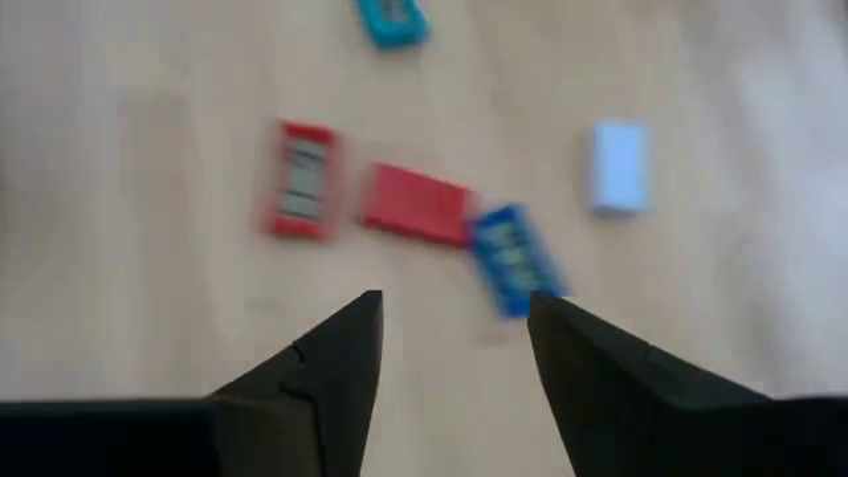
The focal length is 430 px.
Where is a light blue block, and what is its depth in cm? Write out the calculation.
Pixel: (619, 157)
Edges: (620, 121), (620, 213)
Size in pixels = 213 - 121 = 92 px
Physical size ≈ 6.4 cm
Depth = focal length · physical size / size in pixels = 430 · 6.4 / 92 = 29.9 cm
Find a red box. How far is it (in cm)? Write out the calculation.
Pixel: (419, 206)
Edges: (368, 192), (467, 217)
Size in pixels = √((467 - 368)² + (217 - 192)²) = 102 px
Physical size ≈ 5.8 cm
Depth = focal length · physical size / size in pixels = 430 · 5.8 / 102 = 24.5 cm
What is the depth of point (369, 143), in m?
0.259
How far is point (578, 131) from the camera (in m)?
0.298
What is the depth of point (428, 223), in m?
0.238
